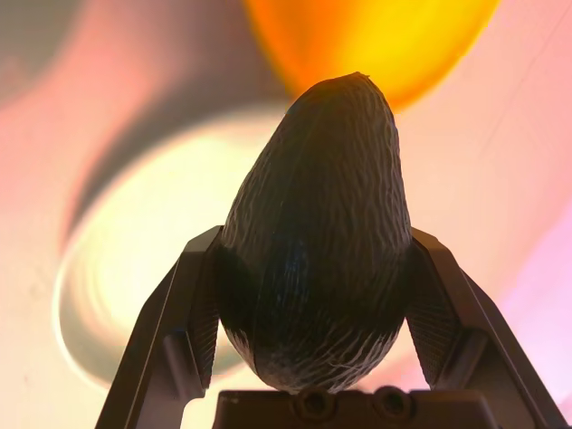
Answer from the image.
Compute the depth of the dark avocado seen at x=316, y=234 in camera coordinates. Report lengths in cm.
I'd say 9.4 centimetres.
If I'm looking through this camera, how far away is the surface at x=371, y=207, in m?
The depth is 0.098 metres.
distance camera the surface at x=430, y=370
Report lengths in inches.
Approximately 4.0 inches.
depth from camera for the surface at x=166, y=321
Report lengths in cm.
The depth is 8.8 centimetres.
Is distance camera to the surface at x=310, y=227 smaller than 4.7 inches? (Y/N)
Y
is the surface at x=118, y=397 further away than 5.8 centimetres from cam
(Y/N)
Y
